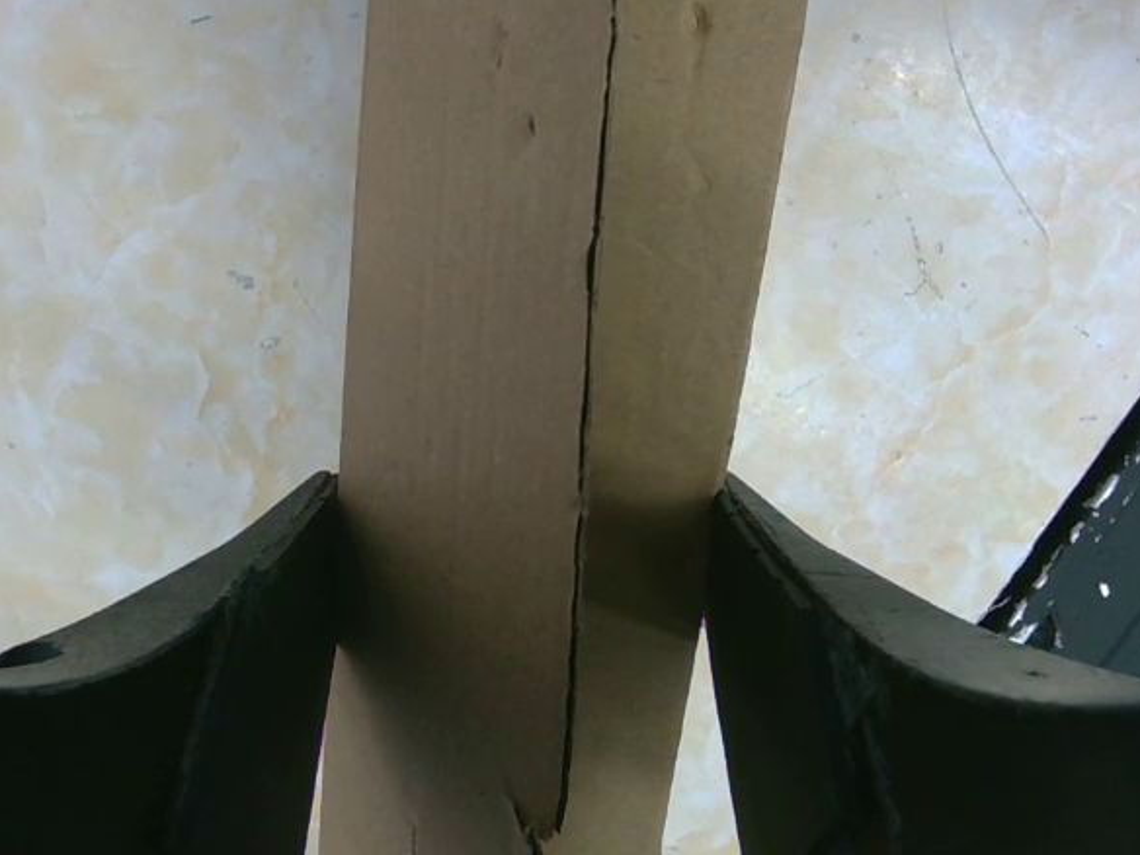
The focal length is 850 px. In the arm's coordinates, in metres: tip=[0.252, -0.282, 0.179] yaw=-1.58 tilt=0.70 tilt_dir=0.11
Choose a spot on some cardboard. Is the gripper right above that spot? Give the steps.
Cardboard: pixel (576, 82)
Spot straight below the gripper: (525, 495)
Error right in the image ≈ 0.010 m
Error up in the image ≈ 0.062 m
Image right, in the arm's axes = (cos(yaw), sin(yaw)) = (cos(-1.58), sin(-1.58)) = (-0.009, -1.000)
Image up, in the arm's axes = (-sin(yaw), cos(yaw)) = (1.000, -0.009)
Move = error right × image right + error up × image up = 0.010 × (-0.009, -1.000) + 0.062 × (1.000, -0.009) = (0.062, -0.011) m
Goal = tip + move = (0.252, -0.282) + (0.062, -0.011) = (0.314, -0.293) m
Distance to move = √(0.062² + (-0.011)²) = 0.063 m
Lined up (within 0.02 m)? 0.063 ≥ 0.02, so no
